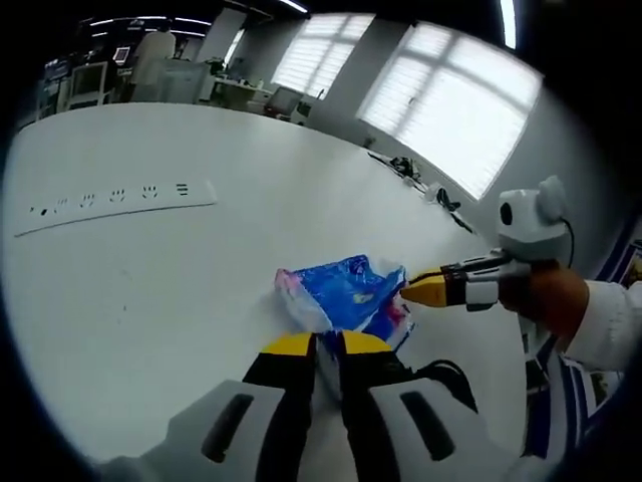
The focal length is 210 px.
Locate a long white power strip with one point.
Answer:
[115,200]

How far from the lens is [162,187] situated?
0.187 m

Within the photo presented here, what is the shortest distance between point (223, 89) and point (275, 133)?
16.268 ft

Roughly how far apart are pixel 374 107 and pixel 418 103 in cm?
55.6

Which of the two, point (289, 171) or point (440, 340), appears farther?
point (289, 171)

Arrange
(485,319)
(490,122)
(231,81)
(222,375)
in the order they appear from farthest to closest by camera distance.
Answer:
1. (231,81)
2. (490,122)
3. (485,319)
4. (222,375)

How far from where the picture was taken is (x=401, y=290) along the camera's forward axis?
0.190m

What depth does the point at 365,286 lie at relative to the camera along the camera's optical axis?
179 mm

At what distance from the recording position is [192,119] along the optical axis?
0.394m

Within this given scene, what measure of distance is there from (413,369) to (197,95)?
1.465 meters

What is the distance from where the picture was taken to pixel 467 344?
0.228 meters

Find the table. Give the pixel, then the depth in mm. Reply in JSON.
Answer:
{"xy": [251, 182], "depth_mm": 287}

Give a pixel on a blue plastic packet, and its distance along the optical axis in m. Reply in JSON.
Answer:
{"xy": [346, 293], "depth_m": 0.164}

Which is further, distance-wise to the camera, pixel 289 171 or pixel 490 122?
pixel 490 122

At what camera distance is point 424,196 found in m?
0.974

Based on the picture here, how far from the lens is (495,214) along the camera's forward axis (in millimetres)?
1529

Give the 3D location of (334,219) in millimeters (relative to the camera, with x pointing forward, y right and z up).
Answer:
(317, 11, 29)

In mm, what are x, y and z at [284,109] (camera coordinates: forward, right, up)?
(2326, -551, 1659)

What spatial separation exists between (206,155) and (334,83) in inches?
115.67

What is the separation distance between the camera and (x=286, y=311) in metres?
0.160
